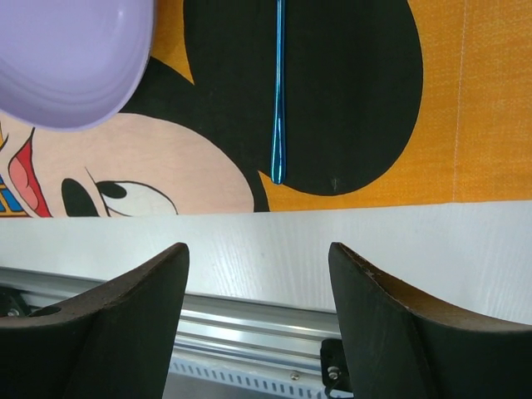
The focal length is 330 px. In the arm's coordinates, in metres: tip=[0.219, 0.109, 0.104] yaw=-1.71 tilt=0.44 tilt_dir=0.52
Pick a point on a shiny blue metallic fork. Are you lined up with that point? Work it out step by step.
Shiny blue metallic fork: pixel (278, 170)
Spot straight below the gripper: (296, 166)
Error right in the picture ≈ -0.013 m
Error up in the picture ≈ -0.005 m
Picture right, in the arm's axes = (cos(yaw), sin(yaw)) = (cos(-1.71), sin(-1.71)) = (-0.139, -0.990)
Picture up, in the arm's axes = (-sin(yaw), cos(yaw)) = (0.990, -0.139)
Move = error right × picture right + error up × picture up = -0.013 × (-0.139, -0.990) + (-0.005) × (0.990, -0.139) = (-0.003, 0.014) m
Goal = tip + move = (0.219, 0.109) + (-0.003, 0.014) = (0.216, 0.123) m
Length of the move = √((-0.003)² + 0.014²) = 0.014 m
Lined up (within 0.02 m)? 0.014 < 0.02, so yes
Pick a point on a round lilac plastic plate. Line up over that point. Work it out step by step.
Round lilac plastic plate: pixel (75, 56)
Spot straight below the gripper: (296, 166)
Error right in the picture ≈ -0.160 m
Error up in the picture ≈ 0.065 m
Picture right, in the arm's axes = (cos(yaw), sin(yaw)) = (cos(-1.71), sin(-1.71)) = (-0.139, -0.990)
Picture up, in the arm's axes = (-sin(yaw), cos(yaw)) = (0.990, -0.139)
Move = error right × picture right + error up × picture up = -0.160 × (-0.139, -0.990) + 0.065 × (0.990, -0.139) = (0.087, 0.149) m
Goal = tip + move = (0.219, 0.109) + (0.087, 0.149) = (0.306, 0.258) m
Length of the move = √(0.087² + 0.149²) = 0.173 m
Lined up already (within 0.02 m)? 0.173 ≥ 0.02, so no
